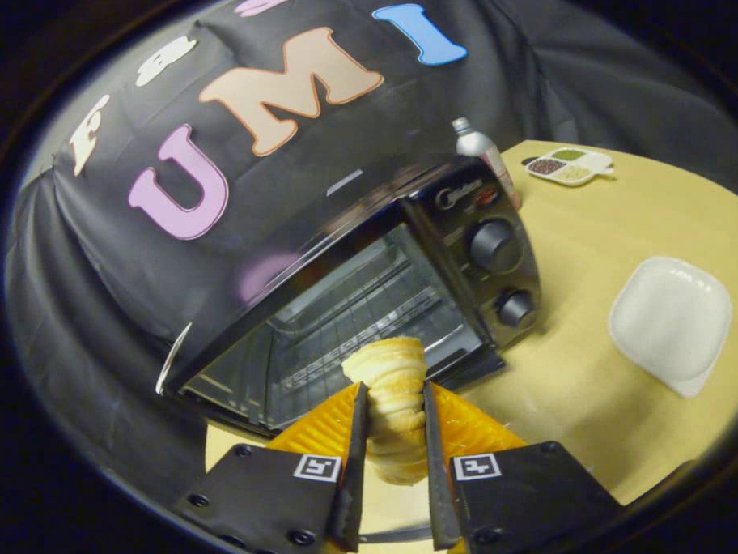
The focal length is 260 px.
depth of the open oven at pixel x=393, y=261
(Unit: centimeters)
37.6 cm
Does the bottle at pixel x=481, y=151 lie farther from the camera than the table at pixel x=587, y=365?
Yes
Please tell me the depth of the bread at pixel x=391, y=389 as seen from the camera. (Unit: centimeters)
12.4 cm
